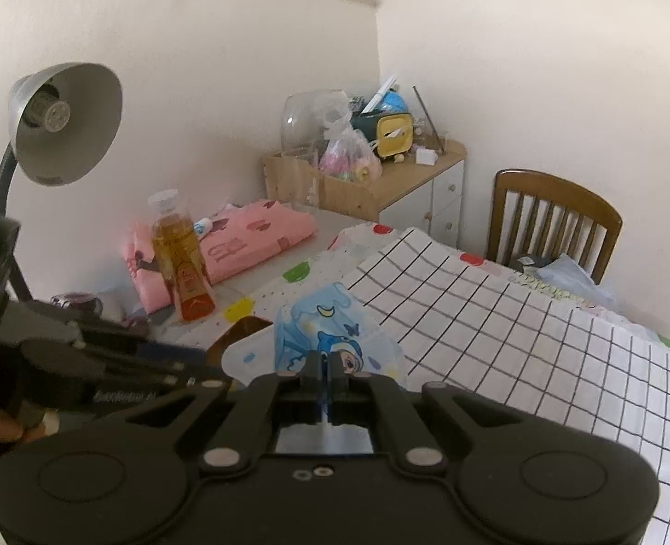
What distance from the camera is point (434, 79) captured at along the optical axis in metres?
1.023

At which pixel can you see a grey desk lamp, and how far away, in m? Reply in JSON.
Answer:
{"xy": [56, 126], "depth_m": 0.254}

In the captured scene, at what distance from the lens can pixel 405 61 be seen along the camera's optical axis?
1.045m

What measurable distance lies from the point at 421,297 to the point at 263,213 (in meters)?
0.391

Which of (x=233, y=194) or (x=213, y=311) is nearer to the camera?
(x=213, y=311)

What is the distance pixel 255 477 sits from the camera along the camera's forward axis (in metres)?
0.050

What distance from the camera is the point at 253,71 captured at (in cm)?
73.7

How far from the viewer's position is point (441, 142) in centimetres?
106.4

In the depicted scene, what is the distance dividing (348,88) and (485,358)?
38.20 inches

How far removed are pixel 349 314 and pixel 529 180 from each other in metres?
1.011

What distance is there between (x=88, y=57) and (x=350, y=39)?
828mm

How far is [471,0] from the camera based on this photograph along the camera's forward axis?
78.2cm

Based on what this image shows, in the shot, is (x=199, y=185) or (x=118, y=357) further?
(x=199, y=185)

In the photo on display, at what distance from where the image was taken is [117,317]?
0.470 m

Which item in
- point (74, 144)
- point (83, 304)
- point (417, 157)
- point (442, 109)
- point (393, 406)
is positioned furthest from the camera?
point (442, 109)

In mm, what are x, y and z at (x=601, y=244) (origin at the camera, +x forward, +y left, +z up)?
(792, -797, 86)

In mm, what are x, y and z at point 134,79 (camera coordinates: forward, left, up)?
(522, 401, 392)

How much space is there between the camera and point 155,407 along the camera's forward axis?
71mm
